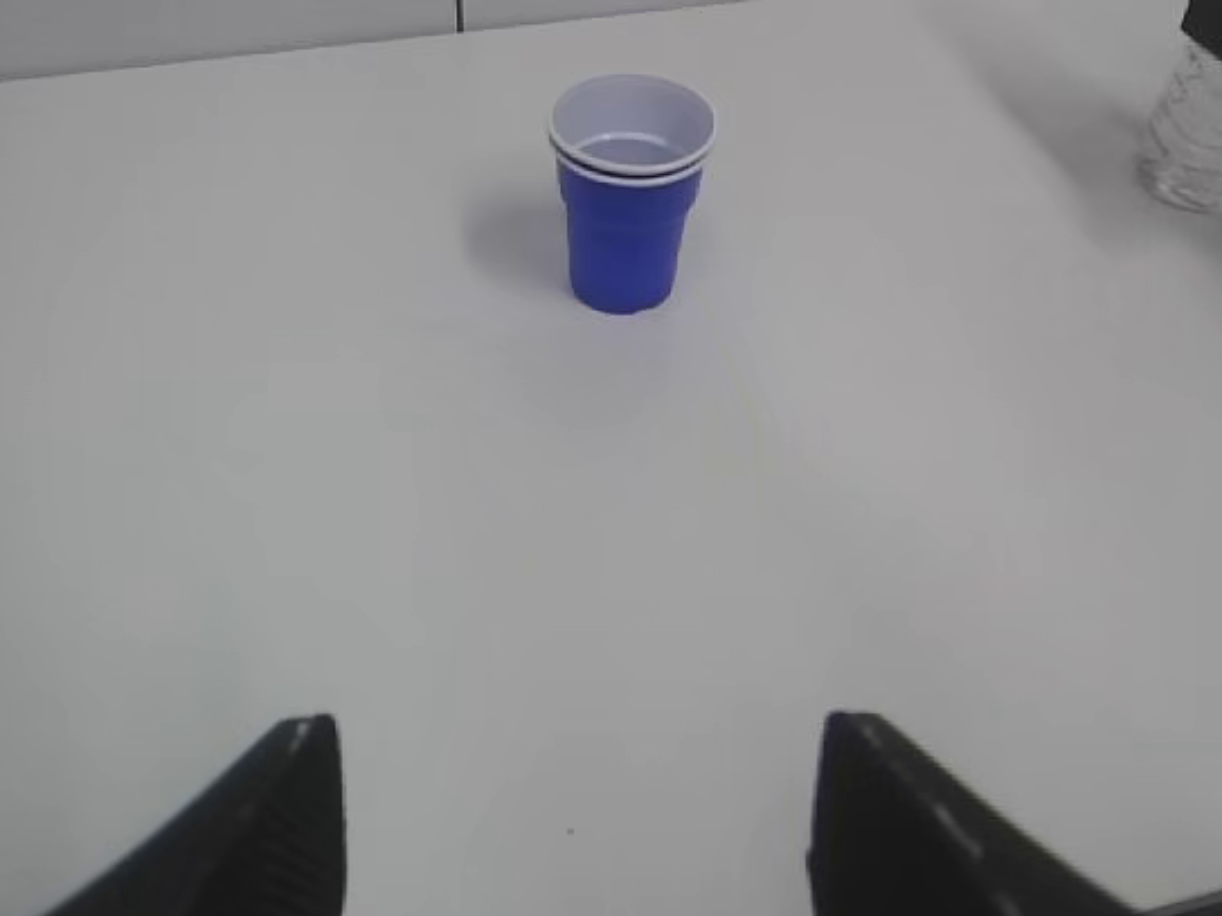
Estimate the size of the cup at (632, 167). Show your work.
Actual span ≈ 10.5 cm
Edges: (632, 75), (632, 311)
Span in the image = 311 − 75 = 236 px
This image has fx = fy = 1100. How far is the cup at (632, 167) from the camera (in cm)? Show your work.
Distance from the camera = focal length × actual span ÷ span in the image = 1100 × 10.5 ÷ 236 = 48.9 cm
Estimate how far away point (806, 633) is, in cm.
41.4
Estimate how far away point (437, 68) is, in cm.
65.4
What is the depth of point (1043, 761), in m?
0.383
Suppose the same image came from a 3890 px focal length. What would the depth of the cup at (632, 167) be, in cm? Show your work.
Distance from the camera = focal length × actual span ÷ span in the image = 3890 × 10.5 ÷ 236 = 173.1 cm
